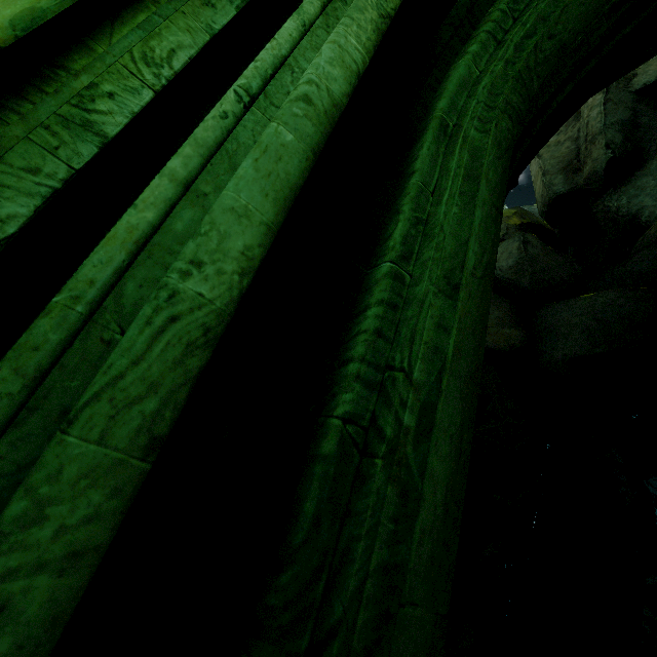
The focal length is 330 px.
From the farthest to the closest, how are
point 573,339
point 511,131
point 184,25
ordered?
point 573,339 > point 511,131 > point 184,25

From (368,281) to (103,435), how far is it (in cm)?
86

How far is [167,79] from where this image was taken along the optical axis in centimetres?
108

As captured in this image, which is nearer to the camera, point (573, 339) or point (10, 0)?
point (10, 0)

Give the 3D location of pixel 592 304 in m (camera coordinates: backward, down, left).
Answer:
(-8.23, -0.60, -6.63)

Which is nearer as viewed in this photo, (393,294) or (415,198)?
(393,294)

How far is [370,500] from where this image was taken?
0.77 meters

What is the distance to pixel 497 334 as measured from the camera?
9.62 m

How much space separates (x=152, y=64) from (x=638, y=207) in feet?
41.6

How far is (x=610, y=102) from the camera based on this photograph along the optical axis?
428 inches

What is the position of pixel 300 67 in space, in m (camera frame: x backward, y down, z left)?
(-1.08, -0.86, 0.09)

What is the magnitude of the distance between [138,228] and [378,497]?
802 millimetres

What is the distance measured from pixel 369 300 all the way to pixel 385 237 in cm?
30

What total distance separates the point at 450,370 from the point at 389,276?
1.19ft

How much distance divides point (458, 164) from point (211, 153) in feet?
3.18

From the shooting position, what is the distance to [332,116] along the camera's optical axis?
37.7 inches

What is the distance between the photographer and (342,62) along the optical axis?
3.39 ft

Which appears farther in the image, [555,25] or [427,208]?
[555,25]

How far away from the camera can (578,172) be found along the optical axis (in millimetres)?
11156

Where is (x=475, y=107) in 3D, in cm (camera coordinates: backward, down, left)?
(-145, -98, -65)

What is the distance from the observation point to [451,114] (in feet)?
4.91

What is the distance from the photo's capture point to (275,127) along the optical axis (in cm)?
83

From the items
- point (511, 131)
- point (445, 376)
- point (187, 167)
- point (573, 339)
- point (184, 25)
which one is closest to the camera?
point (187, 167)
